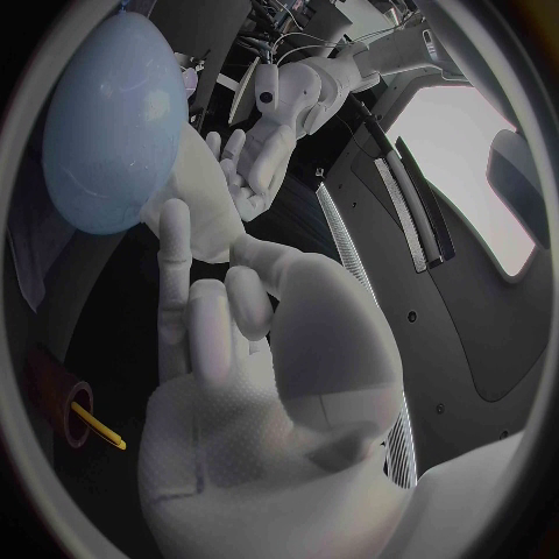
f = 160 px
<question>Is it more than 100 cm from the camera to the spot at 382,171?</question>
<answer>No.</answer>
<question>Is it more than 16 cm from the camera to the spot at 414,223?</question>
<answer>Yes.</answer>
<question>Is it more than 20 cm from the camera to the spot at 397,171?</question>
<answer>Yes.</answer>
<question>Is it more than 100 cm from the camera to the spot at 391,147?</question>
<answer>No.</answer>
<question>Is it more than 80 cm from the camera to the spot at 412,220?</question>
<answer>No.</answer>
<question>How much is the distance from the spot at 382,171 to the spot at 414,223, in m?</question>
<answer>Around 0.185 m.</answer>
